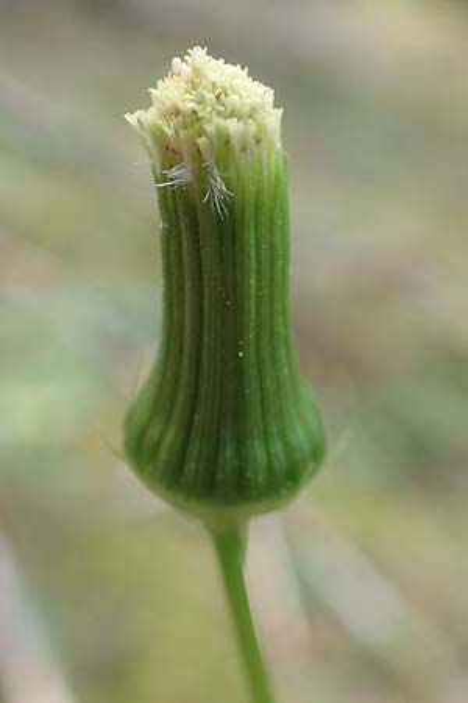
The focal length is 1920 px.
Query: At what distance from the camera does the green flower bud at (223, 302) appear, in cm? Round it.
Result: 6cm.
